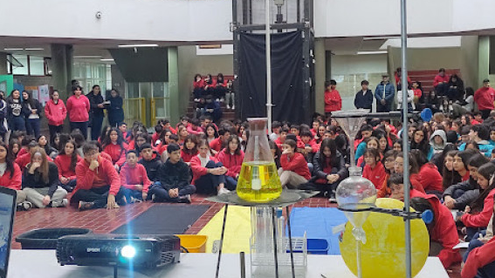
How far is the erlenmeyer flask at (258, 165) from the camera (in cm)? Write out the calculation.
Opposite edges: (260, 117), (260, 202)
True size ≈ 29.0 cm
Apparent size = 202 − 117 = 85 px
Focal length ≈ 630 px
Distance from the camera = focal length × true size ÷ apparent size = 630 × 29.0 ÷ 85 = 214.9 cm
